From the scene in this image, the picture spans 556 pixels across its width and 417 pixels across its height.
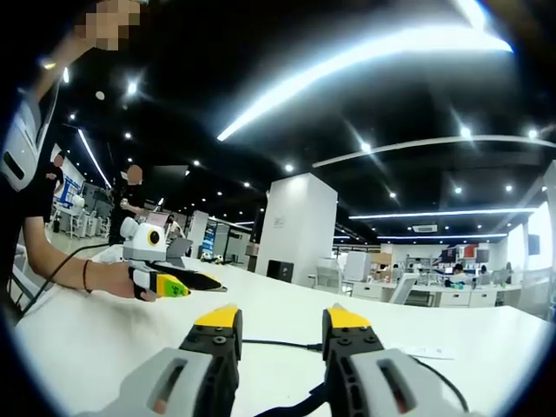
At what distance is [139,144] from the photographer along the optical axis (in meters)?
3.04

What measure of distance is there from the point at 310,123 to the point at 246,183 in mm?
2335

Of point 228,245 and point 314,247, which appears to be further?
point 228,245

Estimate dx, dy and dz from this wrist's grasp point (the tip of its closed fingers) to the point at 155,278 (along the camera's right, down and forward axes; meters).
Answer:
(-0.162, 0.014, 0.050)

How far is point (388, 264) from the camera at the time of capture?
244.0cm

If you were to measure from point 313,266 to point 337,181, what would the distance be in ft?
6.14

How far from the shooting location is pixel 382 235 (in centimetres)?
543.4

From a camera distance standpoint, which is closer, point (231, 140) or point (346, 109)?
point (346, 109)

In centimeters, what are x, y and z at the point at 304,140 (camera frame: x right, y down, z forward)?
(39.3, -131.2, 274.0)

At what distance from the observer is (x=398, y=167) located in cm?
274.0

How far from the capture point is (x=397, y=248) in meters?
5.45

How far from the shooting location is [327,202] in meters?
3.48

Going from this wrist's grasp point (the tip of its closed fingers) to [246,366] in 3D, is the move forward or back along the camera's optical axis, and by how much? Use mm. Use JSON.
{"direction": "forward", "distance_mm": 62}

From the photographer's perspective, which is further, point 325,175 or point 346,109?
point 325,175

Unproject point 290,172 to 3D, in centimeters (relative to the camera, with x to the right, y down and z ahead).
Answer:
(21.2, -99.9, 364.1)

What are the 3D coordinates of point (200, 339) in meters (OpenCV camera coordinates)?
(-0.038, 0.057, 0.069)

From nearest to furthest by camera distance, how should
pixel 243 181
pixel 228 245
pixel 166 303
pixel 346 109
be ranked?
pixel 166 303, pixel 346 109, pixel 243 181, pixel 228 245

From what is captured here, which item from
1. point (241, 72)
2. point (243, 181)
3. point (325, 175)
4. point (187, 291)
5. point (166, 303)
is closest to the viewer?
point (187, 291)

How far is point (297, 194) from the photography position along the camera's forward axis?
10.774ft

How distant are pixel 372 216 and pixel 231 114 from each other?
4331 mm

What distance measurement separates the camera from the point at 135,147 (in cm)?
312.7

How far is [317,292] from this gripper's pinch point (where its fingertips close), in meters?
0.95

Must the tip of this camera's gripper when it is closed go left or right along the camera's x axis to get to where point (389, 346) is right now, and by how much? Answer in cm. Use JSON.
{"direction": "right", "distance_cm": 21.5}

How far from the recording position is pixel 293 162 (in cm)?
334.0

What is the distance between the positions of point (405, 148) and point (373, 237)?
144.58 inches

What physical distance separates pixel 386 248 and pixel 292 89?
5.96 meters

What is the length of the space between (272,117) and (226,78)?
0.91 metres
